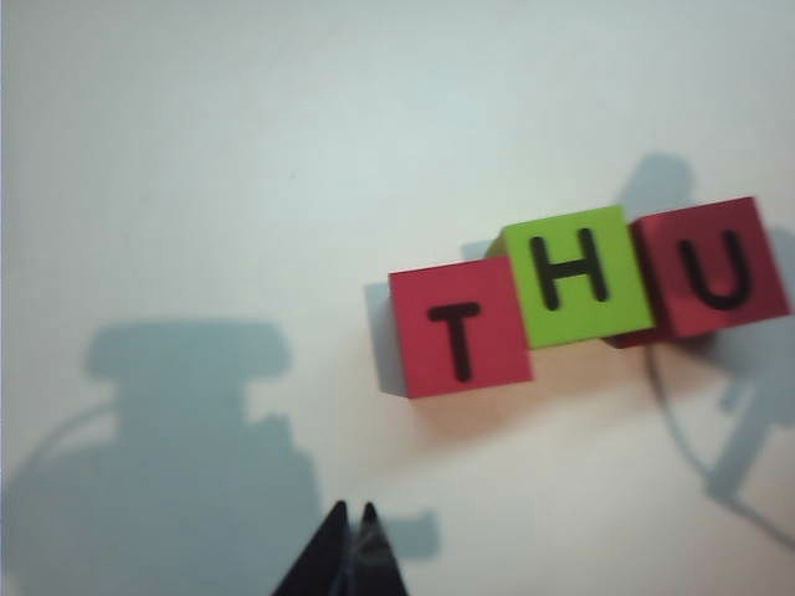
(1) Compared with the right side of the image, does the left side show more or less of the lime green block at (578, 282)?
A) more B) less
Solution: B)
(2) If this photo were mirrored side-to-side, on which side of centre would the lime green block at (578, 282) be: right or left?
A) left B) right
Solution: A)
